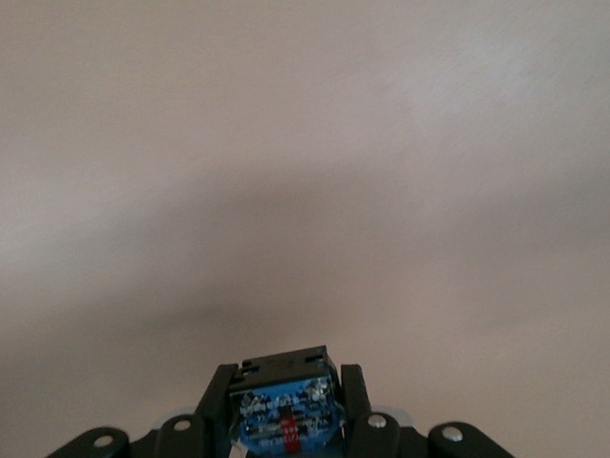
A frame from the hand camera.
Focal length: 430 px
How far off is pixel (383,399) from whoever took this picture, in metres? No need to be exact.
0.33

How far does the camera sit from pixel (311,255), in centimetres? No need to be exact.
31

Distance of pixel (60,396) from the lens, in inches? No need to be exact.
14

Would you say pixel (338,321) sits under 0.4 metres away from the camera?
Yes.

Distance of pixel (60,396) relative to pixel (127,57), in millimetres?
272

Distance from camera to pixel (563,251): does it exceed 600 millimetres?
No.

